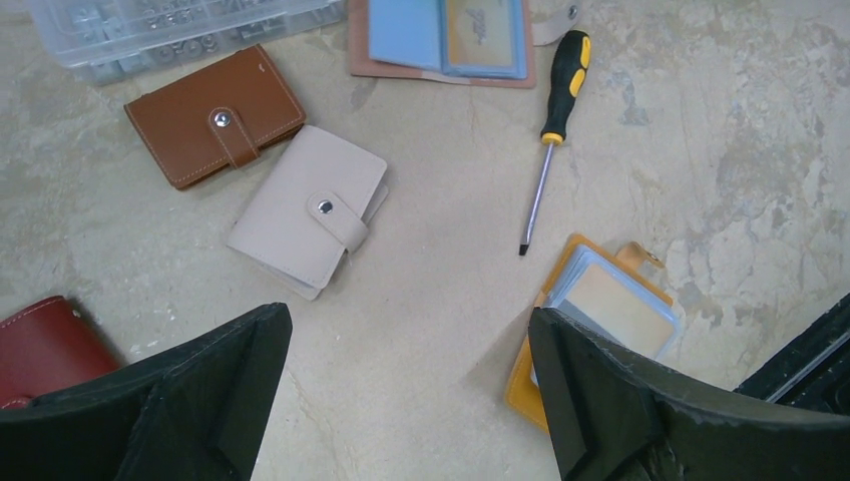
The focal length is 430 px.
the card holder at (317, 200) less than 7 centimeters from the end effector fingertips
no
Does the TCP fall short of the screwdriver after 50 centimeters along its heading?
no
Checking alignment with the screwdriver: does the arm go left or right?
right
